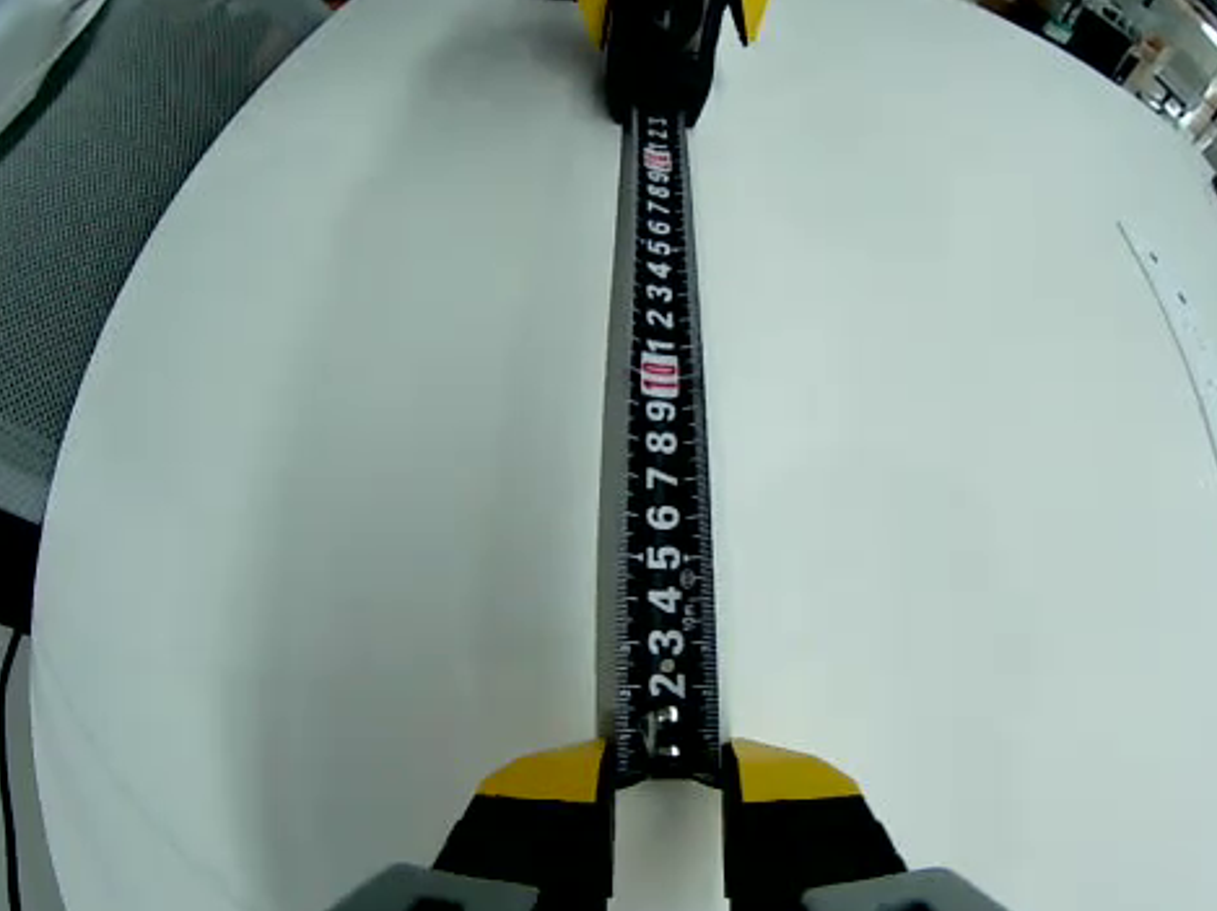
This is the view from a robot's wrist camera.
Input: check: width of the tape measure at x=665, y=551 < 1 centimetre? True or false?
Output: False.
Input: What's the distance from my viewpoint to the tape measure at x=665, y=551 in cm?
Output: Somewhere near 13.0 centimetres.
